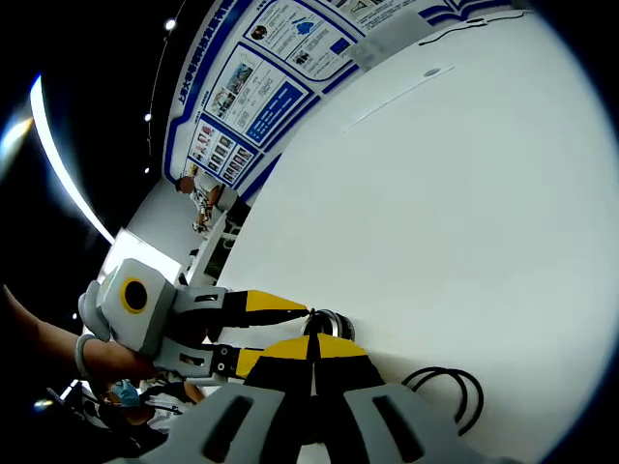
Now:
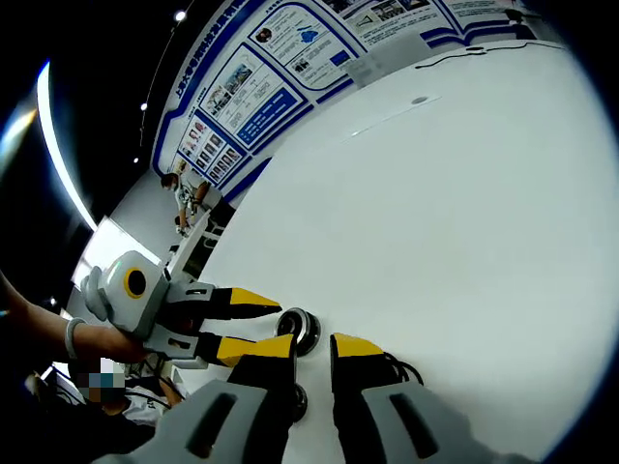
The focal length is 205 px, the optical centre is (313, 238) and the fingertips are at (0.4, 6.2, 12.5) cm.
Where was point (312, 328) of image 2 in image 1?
[345, 331]
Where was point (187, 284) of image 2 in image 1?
[196, 290]
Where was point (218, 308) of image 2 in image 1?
[231, 317]
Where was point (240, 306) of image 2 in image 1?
[258, 313]
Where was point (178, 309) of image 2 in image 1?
[187, 320]
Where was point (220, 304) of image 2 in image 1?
[233, 311]
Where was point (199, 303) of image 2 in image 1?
[210, 311]
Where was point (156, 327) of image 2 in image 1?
[164, 342]
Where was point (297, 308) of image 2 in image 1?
[324, 310]
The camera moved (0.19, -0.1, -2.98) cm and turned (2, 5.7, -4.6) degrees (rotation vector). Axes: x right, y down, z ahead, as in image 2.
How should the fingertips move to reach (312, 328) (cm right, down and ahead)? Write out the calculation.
Match in image 1: (345, 331)
Lens distortion: too large to triangulate
Depth by eye ≈ 16.3 cm
Right of the camera ≈ 0.0 cm
Down from the camera ≈ 7.6 cm
From the fingertips = (right, down, depth) - fingertips = (0.0, 7.6, 16.3) - (0.4, 6.2, 12.5) = (-0.4, 1.4, 3.8) cm
Would closing now pinch that exact spot? no
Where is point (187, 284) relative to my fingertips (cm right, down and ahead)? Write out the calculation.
Match in image 1: (196, 290)
Lens distortion: too large to triangulate
Depth by eye ≈ 18.5 cm
Right of the camera ≈ -13.4 cm
Down from the camera ≈ 4.9 cm
From the fingertips = (right, down, depth) - fingertips = (-13.4, 4.9, 18.5) - (0.4, 6.2, 12.5) = (-13.8, -1.3, 6.0) cm
Would closing now pinch that exact spot? no
